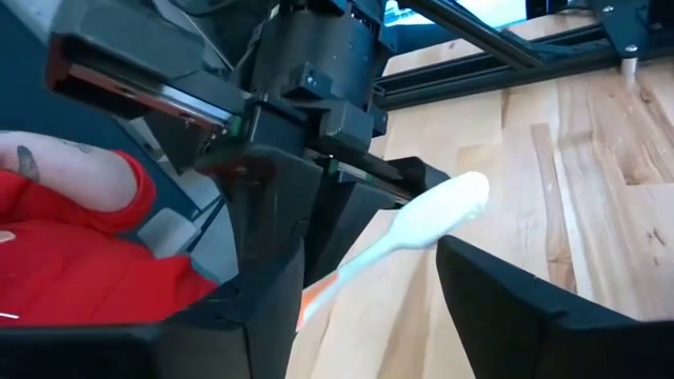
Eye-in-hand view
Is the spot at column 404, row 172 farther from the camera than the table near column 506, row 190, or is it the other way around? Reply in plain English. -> From the camera's viewpoint, the farther of the spot at column 404, row 172 and the table near column 506, row 190 is the table near column 506, row 190.
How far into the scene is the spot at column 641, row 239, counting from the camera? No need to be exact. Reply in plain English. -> The spot at column 641, row 239 sits 231 mm from the camera.
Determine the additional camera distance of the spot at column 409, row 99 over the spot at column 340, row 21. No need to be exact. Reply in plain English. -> Along the optical axis, the spot at column 409, row 99 is offset behind the spot at column 340, row 21 by 334 mm.
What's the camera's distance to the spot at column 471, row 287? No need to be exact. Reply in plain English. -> The camera sees the spot at column 471, row 287 at a depth of 82 mm.
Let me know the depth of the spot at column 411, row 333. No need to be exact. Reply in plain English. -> Seen from the camera, the spot at column 411, row 333 lies at a depth of 251 mm.
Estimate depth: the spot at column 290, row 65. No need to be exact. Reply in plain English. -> The range from the camera to the spot at column 290, row 65 is 130 mm.
